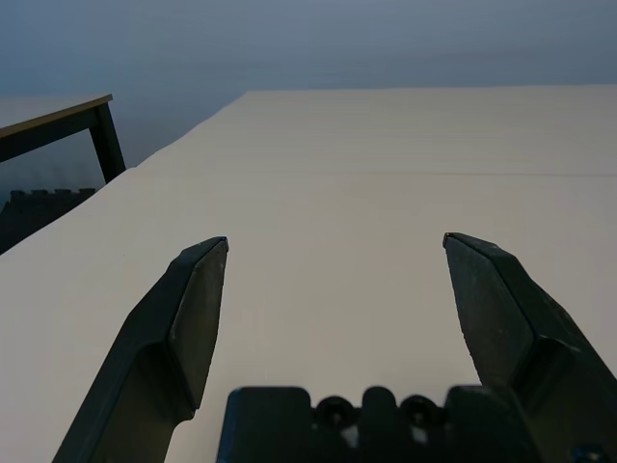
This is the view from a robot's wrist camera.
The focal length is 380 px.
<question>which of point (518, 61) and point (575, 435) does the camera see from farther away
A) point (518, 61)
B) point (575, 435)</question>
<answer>A</answer>
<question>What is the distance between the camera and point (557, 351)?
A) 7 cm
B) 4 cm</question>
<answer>A</answer>
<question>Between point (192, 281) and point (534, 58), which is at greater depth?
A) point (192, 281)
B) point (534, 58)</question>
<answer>B</answer>
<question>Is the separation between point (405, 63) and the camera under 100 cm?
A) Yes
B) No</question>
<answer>A</answer>
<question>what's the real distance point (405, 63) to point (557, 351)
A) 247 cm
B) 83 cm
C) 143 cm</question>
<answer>B</answer>
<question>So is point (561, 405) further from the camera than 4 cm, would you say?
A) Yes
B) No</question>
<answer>A</answer>
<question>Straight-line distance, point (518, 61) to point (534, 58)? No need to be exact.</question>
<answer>3 cm</answer>
